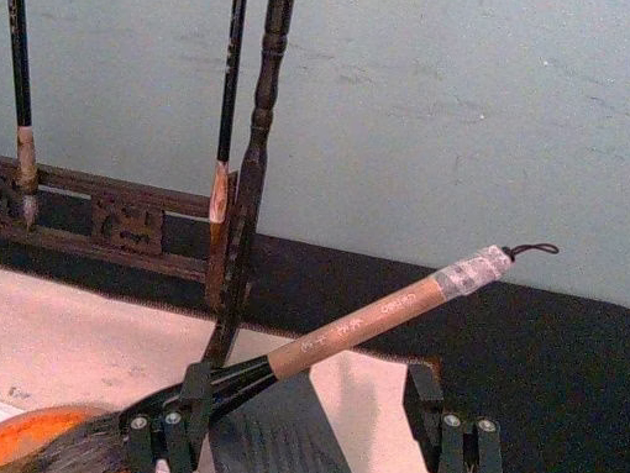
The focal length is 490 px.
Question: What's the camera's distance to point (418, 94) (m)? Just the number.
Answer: 0.426

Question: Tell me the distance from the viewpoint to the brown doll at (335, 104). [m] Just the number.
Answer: Brown doll not found.

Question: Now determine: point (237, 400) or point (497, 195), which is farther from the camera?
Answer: point (497, 195)

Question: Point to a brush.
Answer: (352, 329)

